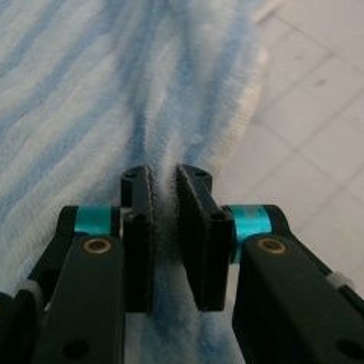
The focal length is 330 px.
Which is nearer to the camera, would you say: the spot at pixel [151, 41] or the spot at pixel [85, 159]? -> spot at pixel [85, 159]
Range to the spot at pixel [191, 161], in inches? Number only. -> 4.2
Please report the distance between the lens and the spot at pixel [105, 70]. In inches, please. Number only. -> 5.4
